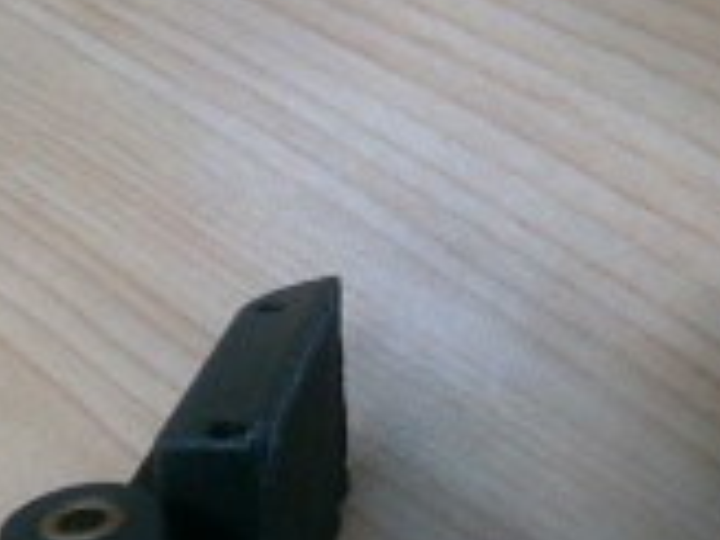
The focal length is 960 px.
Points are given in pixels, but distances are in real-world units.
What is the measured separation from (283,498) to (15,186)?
0.087 meters

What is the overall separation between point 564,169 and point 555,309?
0.076ft

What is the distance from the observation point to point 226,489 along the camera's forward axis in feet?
0.221

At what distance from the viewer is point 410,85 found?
5.64 inches

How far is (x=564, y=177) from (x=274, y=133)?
0.139 feet

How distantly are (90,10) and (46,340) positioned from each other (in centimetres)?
6.1

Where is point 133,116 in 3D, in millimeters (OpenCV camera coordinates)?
(-33, -23, 146)

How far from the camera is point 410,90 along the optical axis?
143mm

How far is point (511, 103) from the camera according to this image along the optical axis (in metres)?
0.139

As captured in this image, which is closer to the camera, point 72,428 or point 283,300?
point 283,300

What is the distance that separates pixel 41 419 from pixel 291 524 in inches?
2.22

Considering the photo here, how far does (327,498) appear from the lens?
86 mm

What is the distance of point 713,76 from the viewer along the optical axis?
5.44 inches

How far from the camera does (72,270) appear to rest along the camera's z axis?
131 mm

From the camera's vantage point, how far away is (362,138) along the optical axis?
0.138m

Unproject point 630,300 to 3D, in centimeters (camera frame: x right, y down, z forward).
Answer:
(3.4, 0.4, 11.9)

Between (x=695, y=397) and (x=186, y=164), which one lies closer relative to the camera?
(x=695, y=397)

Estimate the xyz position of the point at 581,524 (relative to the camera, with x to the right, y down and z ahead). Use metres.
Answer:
(0.025, 0.028, 0.103)

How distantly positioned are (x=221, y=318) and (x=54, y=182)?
0.035 metres

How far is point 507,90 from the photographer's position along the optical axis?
141 mm

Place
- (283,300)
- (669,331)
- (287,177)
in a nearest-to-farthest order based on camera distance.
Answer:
(283,300) → (669,331) → (287,177)

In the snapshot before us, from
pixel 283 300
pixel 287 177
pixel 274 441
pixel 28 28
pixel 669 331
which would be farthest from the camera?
pixel 28 28
